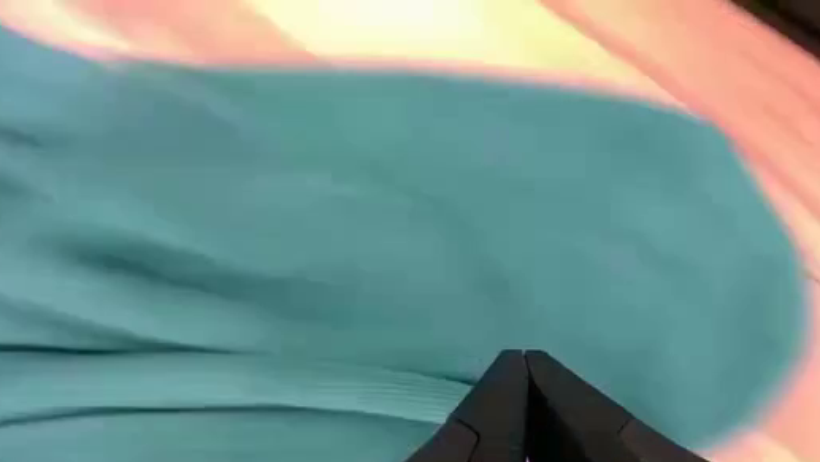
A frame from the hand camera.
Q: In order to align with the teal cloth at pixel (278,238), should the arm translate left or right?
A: Left!
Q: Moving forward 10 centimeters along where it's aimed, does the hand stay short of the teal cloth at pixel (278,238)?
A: no
